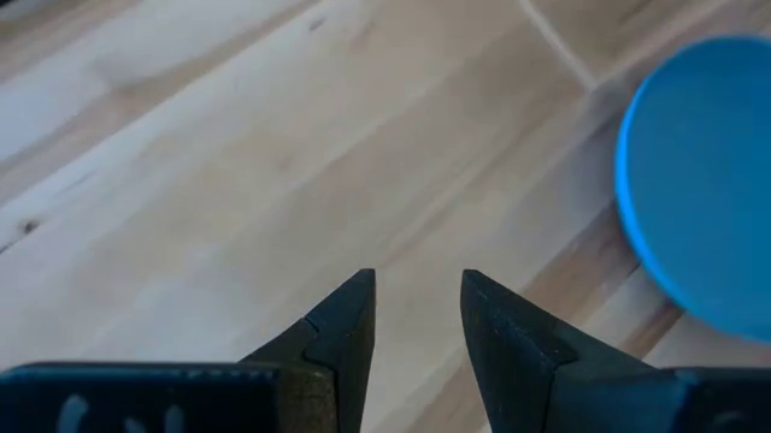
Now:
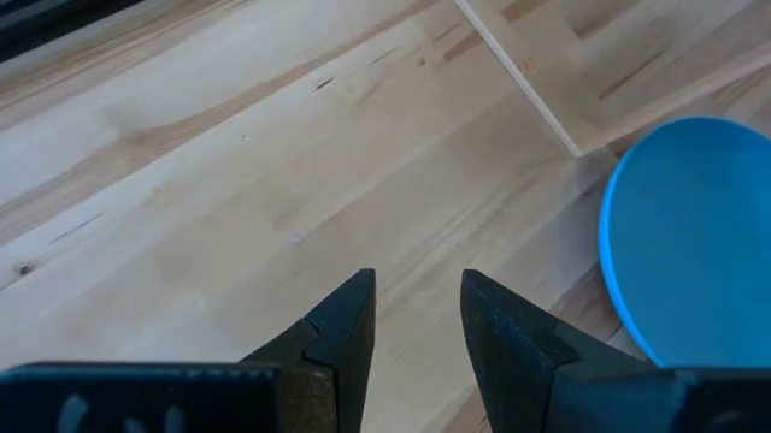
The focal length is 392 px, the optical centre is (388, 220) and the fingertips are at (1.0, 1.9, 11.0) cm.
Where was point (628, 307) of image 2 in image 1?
[648, 248]
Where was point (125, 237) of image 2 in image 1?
[125, 191]
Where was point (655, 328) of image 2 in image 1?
[677, 268]
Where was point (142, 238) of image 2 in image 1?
[142, 191]
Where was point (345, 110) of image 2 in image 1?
[340, 52]
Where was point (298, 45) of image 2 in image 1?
out of view
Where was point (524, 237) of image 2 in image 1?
[535, 177]
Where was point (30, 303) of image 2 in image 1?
[37, 260]
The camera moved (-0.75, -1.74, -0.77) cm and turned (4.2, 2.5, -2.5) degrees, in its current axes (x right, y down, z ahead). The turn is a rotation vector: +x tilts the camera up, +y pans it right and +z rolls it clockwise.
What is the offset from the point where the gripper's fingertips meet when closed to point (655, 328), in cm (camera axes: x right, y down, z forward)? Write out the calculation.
Match in image 1: (677, 268)
Lens distortion: small, but there's too little parallax to triangulate reliably
Depth by eye ≈ 25.9 cm
Right of the camera ≈ 18.0 cm
Down from the camera ≈ 7.3 cm
From the fingertips = (right, down, depth) − fingertips = (18.0, 7.3, 25.9) − (1.0, 1.9, 11.0) = (17.0, 5.4, 14.9) cm
Is that point where the fingertips would close? no
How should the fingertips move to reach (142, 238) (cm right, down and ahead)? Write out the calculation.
Match in image 1: (142, 191)
Lens distortion: small
Corrected for the turn = (142, 191) rotated by (-4.2, -2.5, 2.5) degrees = (119, 208)
Parallax in y = 208 − 238 = -30 px
Pixels from centre = 208 − 220 = -12 px
Depth = (focal length × move down − pixels from centre × move ahead) / parallax = (392 × (-1.74) − (-12) × (-0.77)) / (-30) = (-682.08 − 9.24) / (-30) = -691.32 / (-30) = 23.0 cm
Right of the camera ≈ -14.6 cm
Down from the camera ≈ 1.1 cm
From the fingertips = (right, down, depth) − fingertips = (-14.6, 1.1, 23.0) − (1.0, 1.9, 11.0) = (-15.6, -0.8, 12.0) cm
Is that point where the fingertips would close? no
